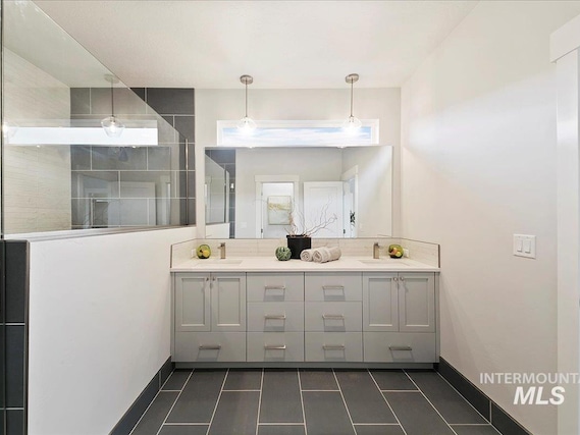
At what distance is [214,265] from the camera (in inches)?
89.5

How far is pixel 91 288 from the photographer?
3.97 feet

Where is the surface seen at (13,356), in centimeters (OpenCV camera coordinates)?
(-94, 47, 88)

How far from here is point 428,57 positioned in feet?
7.52

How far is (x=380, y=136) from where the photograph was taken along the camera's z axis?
9.25ft

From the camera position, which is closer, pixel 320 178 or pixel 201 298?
pixel 201 298

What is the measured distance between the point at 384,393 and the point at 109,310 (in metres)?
1.84

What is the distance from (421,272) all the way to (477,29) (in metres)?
1.69

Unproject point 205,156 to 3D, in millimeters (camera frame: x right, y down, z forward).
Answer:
(-875, -626, 2750)

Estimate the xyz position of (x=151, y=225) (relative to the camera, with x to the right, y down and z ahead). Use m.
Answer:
(-1.07, 0.06, 2.04)

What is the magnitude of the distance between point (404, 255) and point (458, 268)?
2.50 ft

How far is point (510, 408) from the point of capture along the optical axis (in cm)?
154

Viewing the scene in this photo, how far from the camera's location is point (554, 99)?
1288mm

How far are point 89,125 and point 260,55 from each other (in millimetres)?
1380

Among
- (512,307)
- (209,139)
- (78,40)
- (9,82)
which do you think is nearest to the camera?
(9,82)

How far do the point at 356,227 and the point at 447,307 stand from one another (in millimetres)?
1046

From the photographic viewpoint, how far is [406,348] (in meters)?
2.17

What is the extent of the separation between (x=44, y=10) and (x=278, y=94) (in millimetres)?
1823

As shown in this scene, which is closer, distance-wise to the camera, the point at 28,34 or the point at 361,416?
the point at 28,34

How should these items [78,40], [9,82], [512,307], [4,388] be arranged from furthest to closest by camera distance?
[78,40]
[512,307]
[9,82]
[4,388]

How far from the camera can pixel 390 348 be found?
2.17m

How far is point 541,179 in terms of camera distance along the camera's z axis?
1.34m

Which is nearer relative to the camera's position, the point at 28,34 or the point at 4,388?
the point at 4,388
